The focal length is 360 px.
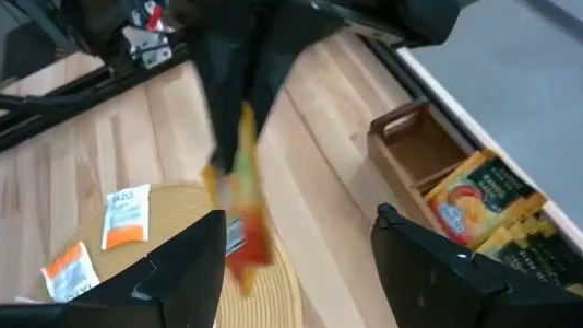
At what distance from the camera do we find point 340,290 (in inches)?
14.59

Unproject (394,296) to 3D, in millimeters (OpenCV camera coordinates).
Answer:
(27, 34, 93)

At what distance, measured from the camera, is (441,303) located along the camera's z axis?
73mm

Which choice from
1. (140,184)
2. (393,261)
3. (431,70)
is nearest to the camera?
(393,261)

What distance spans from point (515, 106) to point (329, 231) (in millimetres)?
1290

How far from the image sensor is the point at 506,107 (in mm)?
1381

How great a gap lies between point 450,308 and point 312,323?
12.56 inches

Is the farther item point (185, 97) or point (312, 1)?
point (185, 97)

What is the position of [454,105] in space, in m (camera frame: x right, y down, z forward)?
(0.200, -0.072, 0.448)

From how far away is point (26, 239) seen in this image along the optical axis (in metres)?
0.49

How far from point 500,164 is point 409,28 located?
0.20 meters

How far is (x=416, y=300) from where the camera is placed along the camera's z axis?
0.08 meters

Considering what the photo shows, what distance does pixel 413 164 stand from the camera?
0.41 m

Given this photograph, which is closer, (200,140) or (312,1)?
(312,1)

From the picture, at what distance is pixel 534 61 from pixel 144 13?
1.49 m

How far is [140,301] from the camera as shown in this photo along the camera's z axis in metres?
0.06

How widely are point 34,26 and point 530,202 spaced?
2943 millimetres

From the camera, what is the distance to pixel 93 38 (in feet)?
1.67

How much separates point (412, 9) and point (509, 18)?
70.57 inches

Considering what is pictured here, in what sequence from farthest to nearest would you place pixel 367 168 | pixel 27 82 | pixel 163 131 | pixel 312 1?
pixel 27 82 → pixel 163 131 → pixel 367 168 → pixel 312 1

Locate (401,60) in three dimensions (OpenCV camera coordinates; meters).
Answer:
(0.149, -0.141, 0.495)

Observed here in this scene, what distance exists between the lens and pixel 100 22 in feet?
1.64

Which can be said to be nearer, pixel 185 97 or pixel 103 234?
pixel 103 234
